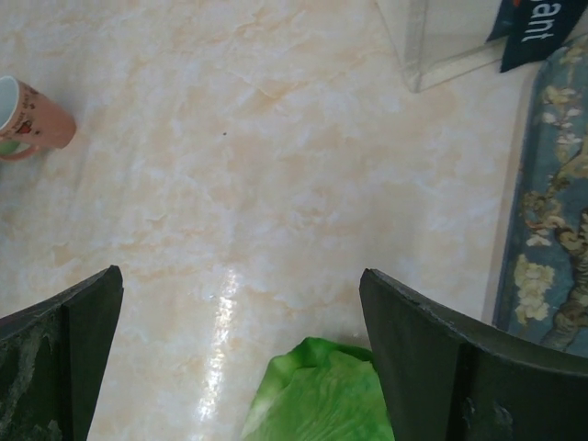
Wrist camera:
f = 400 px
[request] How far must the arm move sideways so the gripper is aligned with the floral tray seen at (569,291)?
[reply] right by 21.5 cm
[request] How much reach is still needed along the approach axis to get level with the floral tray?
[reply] 5.3 cm
